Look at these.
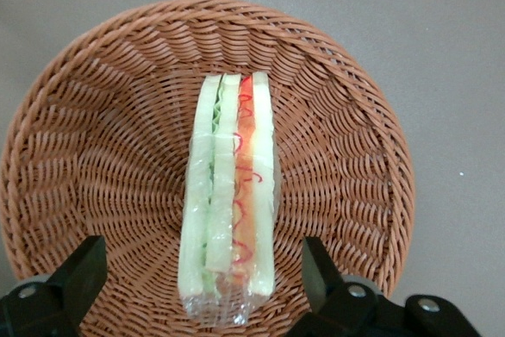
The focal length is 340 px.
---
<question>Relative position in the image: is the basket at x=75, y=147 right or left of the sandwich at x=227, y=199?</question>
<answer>left</answer>
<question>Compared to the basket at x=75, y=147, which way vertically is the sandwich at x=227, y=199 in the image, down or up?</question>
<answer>down</answer>
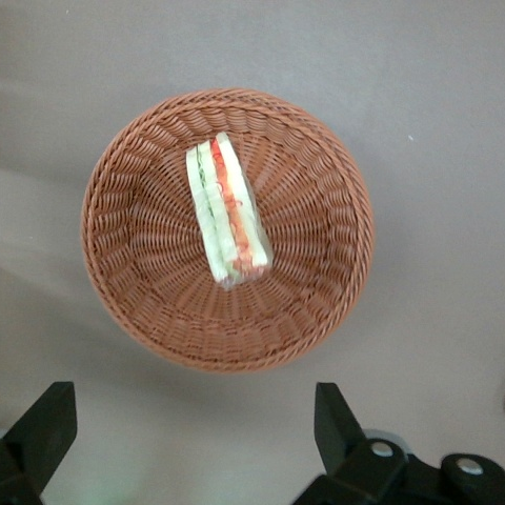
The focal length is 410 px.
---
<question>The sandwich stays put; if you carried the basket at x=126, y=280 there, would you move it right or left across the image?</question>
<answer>right</answer>
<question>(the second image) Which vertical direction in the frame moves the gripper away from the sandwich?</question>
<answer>down</answer>
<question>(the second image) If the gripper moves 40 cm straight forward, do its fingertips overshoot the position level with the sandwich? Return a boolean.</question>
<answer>true</answer>
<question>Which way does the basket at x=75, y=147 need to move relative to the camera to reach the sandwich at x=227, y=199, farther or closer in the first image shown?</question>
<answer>closer</answer>
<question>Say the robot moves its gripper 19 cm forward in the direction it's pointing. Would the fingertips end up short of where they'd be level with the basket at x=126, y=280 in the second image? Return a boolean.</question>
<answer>true</answer>
